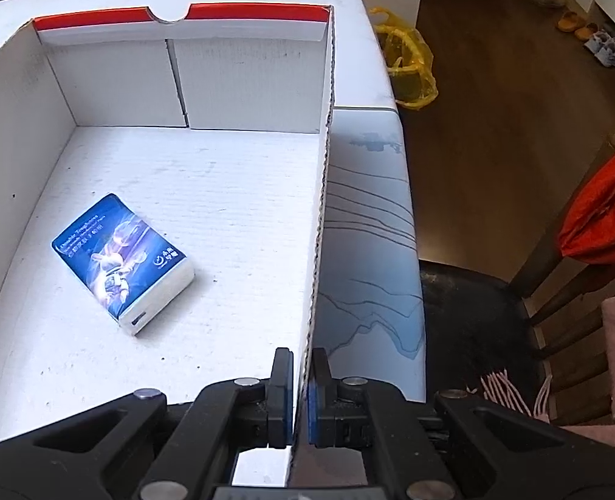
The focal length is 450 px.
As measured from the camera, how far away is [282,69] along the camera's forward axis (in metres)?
0.27

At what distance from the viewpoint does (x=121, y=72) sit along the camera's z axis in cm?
26.6

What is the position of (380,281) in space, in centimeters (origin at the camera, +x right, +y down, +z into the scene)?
(4.4, 1.9, 27.2)

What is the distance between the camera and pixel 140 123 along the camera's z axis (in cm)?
30.6

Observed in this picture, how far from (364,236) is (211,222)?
0.10 metres

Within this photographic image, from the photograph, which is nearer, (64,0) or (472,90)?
(64,0)

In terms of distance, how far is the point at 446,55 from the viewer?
5.130 ft

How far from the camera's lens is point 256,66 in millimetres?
266

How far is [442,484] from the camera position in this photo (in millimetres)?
55

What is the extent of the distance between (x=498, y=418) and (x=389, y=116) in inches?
12.52

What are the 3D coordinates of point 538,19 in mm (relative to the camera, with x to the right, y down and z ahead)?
(1159, -1143, 1804)

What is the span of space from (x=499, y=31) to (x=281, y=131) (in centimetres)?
187.1

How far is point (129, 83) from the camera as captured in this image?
0.27 meters

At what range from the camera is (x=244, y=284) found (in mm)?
235

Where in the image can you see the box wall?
(317, 235)

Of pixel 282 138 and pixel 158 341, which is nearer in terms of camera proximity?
pixel 158 341

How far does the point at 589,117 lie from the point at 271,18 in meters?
1.66

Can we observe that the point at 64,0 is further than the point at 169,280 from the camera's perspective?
Yes
